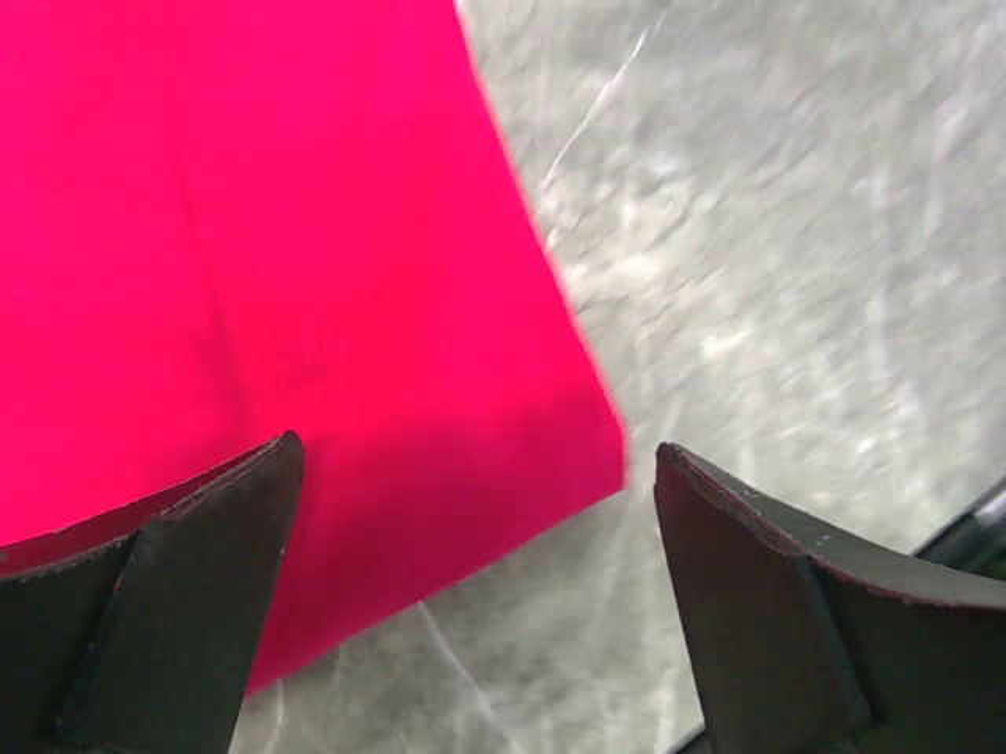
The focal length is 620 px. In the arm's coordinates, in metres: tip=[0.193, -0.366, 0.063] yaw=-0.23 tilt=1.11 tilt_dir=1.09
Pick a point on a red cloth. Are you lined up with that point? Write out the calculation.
Red cloth: at (268, 228)
Spot straight below the gripper: (425, 459)
Offset right in the image ≈ -0.048 m
Offset up in the image ≈ 0.065 m
Image right, in the arm's axes = (cos(yaw), sin(yaw)) = (cos(-0.23), sin(-0.23)) = (0.974, -0.228)
Image up, in the arm's axes = (-sin(yaw), cos(yaw)) = (0.228, 0.974)
Move = offset right × image right + offset up × image up = -0.048 × (0.974, -0.228) + 0.065 × (0.228, 0.974) = (-0.032, 0.074) m
New position = tip + move = (0.193, -0.366) + (-0.032, 0.074) = (0.161, -0.292) m
Length of the move = √((-0.032)² + 0.074²) = 0.081 m
Lined up (within 0.02 m)? 0.081 ≥ 0.02, so no
